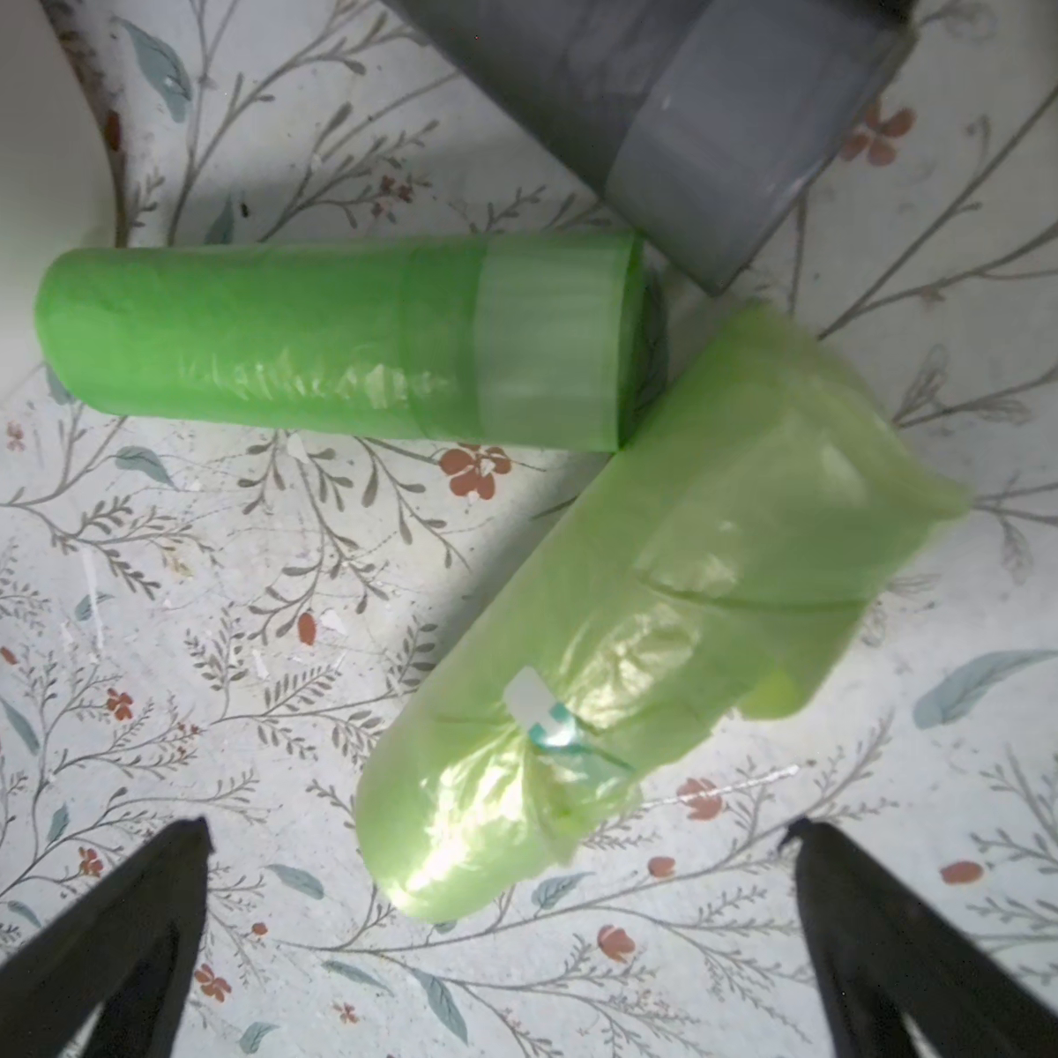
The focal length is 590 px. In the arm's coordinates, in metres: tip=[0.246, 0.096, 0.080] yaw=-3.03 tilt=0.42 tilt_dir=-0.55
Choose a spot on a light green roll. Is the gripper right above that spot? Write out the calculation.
Light green roll: pixel (682, 607)
Where the gripper would land: (551, 766)
Error right in the image ≈ 0.023 m
Error up in the image ≈ 0.034 m
Image right, in the arm's axes = (cos(yaw), sin(yaw)) = (cos(-3.03), sin(-3.03)) = (-0.994, -0.111)
Image up, in the arm's axes = (-sin(yaw), cos(yaw)) = (0.111, -0.994)
Move = error right × image right + error up × image up = 0.023 × (-0.994, -0.111) + 0.034 × (0.111, -0.994) = (-0.019, -0.036) m
Goal = tip + move = (0.246, 0.096) + (-0.019, -0.036) = (0.227, 0.060) m
Length of the move = √((-0.019)² + (-0.036)²) = 0.041 m
Lined up (within 0.02 m)? 0.041 ≥ 0.02, so no
